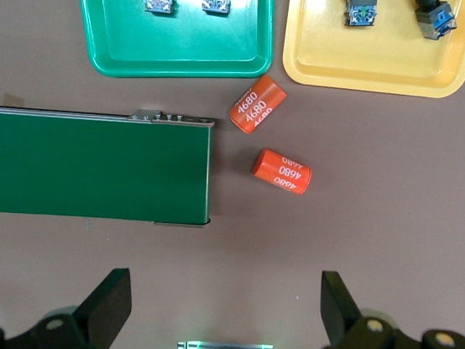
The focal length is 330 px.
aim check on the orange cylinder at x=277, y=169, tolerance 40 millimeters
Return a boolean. false
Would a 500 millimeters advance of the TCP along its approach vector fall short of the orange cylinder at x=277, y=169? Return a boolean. false
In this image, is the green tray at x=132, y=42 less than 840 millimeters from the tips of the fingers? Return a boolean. true
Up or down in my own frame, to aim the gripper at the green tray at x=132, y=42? up
